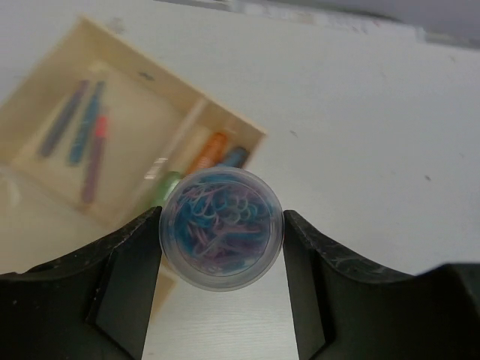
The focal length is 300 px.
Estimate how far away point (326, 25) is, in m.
0.422
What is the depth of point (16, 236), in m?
0.305
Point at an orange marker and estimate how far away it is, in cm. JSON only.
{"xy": [208, 157], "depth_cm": 34.1}
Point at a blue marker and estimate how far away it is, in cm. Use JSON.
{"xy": [91, 114], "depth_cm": 33.8}
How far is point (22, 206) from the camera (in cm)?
31.1
